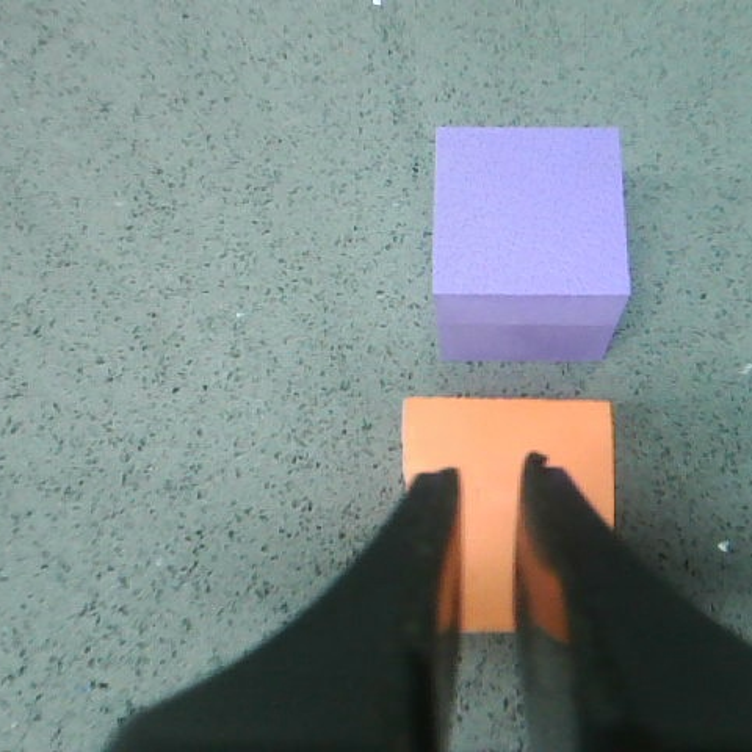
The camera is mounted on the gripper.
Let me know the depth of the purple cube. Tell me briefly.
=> The camera is 23.1 centimeters from the purple cube.
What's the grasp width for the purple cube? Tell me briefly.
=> Probably around 5.8 centimeters.
